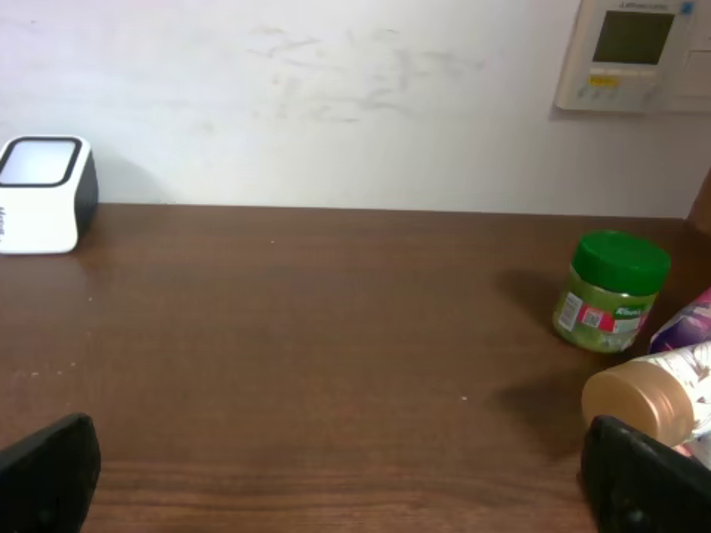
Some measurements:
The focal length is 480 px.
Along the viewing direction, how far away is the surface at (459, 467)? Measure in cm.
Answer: 29.3 centimetres.
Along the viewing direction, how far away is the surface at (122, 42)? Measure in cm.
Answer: 50.8 centimetres.
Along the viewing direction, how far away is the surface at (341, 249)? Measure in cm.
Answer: 52.7 centimetres.
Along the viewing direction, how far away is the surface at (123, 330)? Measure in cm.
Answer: 37.8 centimetres.
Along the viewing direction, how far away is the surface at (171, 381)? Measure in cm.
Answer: 33.5 centimetres.
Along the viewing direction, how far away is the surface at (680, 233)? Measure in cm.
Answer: 64.5 centimetres.
